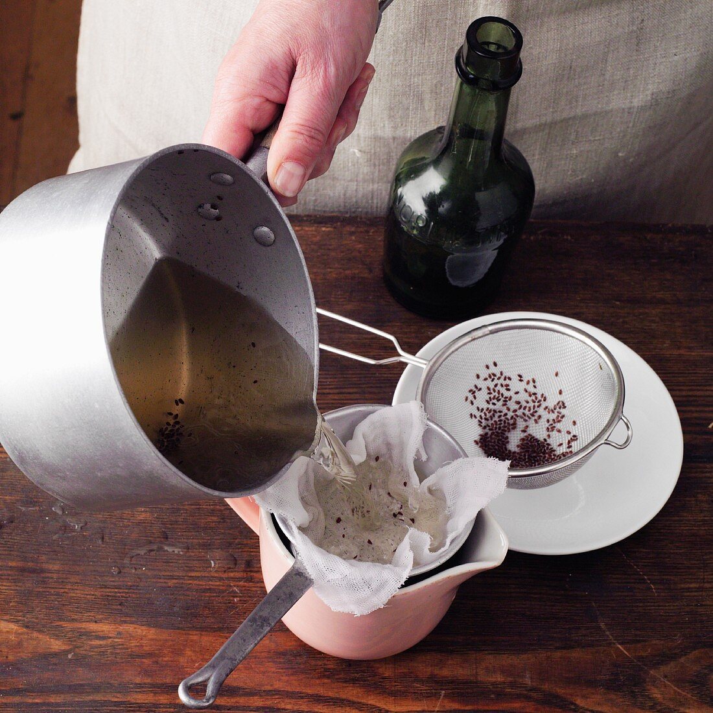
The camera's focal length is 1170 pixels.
The distance between the lens and the muslin cloth draped over bowl at (413, 544) is 56.7 cm.
Between the green glass bottle at (461, 188) and pixel (0, 227), the one more in the foreground is pixel (0, 227).
Measured from the camera, the closer of pixel (296, 139) and the metal sieve at (520, 394) is pixel (296, 139).
Of the two, pixel (625, 158) and the white ceramic plate at (607, 470), the one nearest the camera is the white ceramic plate at (607, 470).
From the lens, pixel (586, 240) is about 77.2 cm away.
